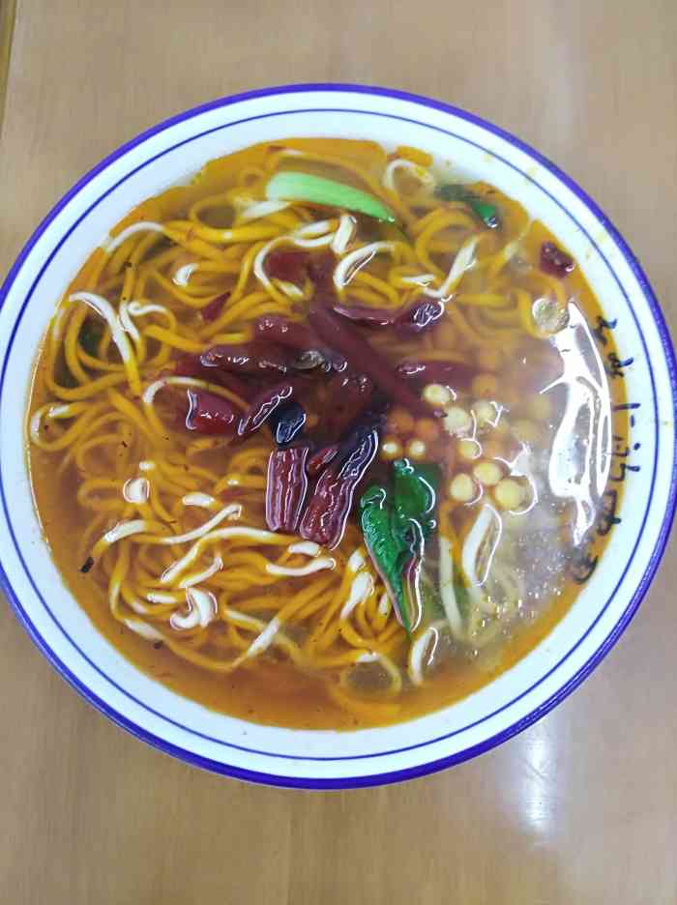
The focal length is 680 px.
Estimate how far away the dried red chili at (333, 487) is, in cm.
23.3
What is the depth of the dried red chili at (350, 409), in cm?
23.7
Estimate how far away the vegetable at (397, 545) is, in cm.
23.0
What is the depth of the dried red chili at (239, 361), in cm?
24.0
